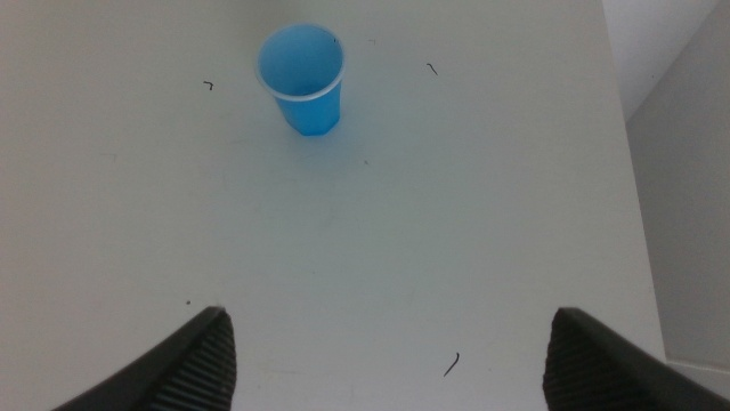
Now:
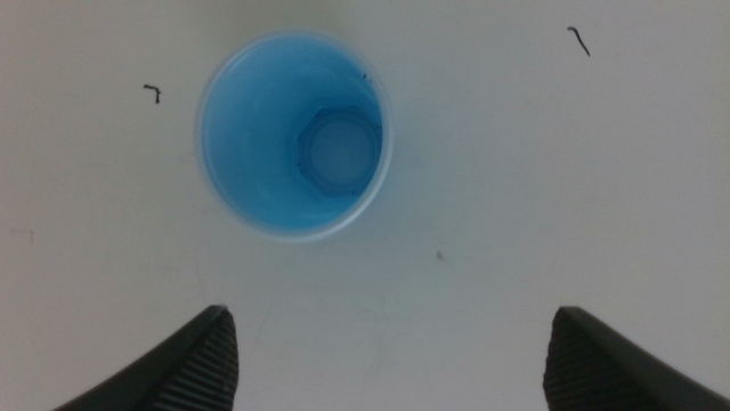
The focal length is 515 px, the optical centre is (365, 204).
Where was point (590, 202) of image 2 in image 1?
[453, 147]
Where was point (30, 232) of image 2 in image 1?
[111, 159]
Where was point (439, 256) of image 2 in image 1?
[373, 174]
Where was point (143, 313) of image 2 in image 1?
[182, 207]
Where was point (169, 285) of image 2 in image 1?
[203, 190]
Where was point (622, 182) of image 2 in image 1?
[468, 138]
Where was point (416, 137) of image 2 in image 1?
[362, 114]
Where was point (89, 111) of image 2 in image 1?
[167, 95]
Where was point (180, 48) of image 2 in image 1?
[230, 67]
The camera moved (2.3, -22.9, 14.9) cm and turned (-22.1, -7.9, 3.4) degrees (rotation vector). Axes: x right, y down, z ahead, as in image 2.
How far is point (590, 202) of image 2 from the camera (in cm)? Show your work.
Match in image 1: (453, 147)
Lens distortion: small
Without the rotation = (453, 147) rotated by (22.1, 7.9, -3.4) degrees = (536, -90)
Parallax in y = -90 - 202 = -292 px
Pixels from centre = -90 - 204 = -294 px
Depth = (focal length * move down - pixels from centre * move ahead) / parallax = (515 * (-22.9) - (-294) * 14.9) / (-292) = (-11793.5 - (-4380.6)) / (-292) = -7412.9 / (-292) = 25.4 cm
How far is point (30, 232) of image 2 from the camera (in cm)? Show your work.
Match in image 1: (111, 159)
Lens distortion: small
Without the rotation = (111, 159) rotated by (22.1, 7.9, -3.4) degrees = (165, -35)
Parallax in y = -35 - 232 = -267 px
Pixels from centre = -35 - 204 = -239 px
Depth = (focal length * move down - pixels from centre * move ahead) / parallax = (515 * (-22.9) - (-239) * 14.9) / (-267) = (-11793.5 - (-3561.1)) / (-267) = -8232.4 / (-267) = 30.8 cm
